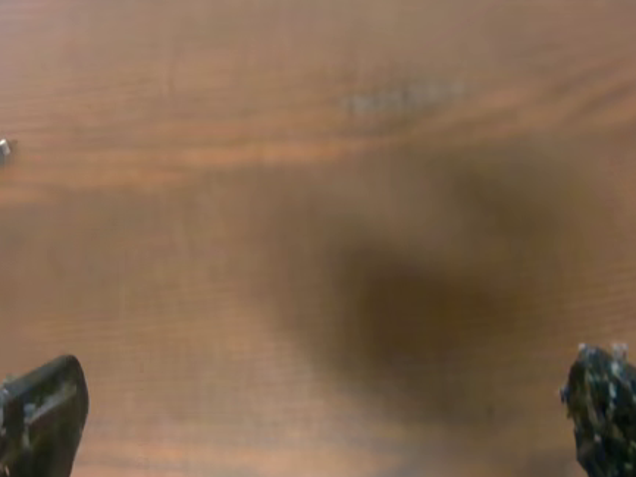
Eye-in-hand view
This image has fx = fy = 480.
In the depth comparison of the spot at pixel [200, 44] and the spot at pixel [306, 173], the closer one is the spot at pixel [306, 173].
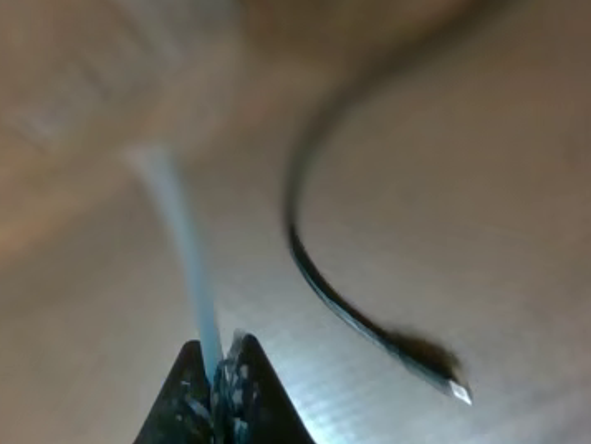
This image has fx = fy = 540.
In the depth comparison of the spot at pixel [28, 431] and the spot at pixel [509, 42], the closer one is the spot at pixel [509, 42].
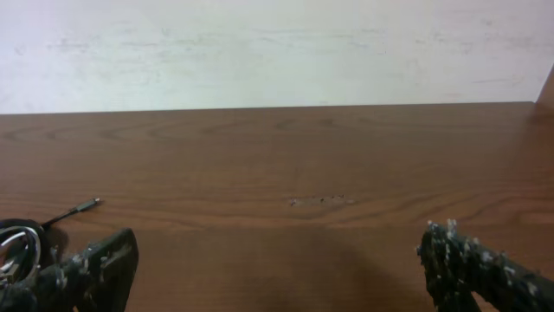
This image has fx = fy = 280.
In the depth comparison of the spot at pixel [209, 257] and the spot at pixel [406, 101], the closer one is the spot at pixel [209, 257].
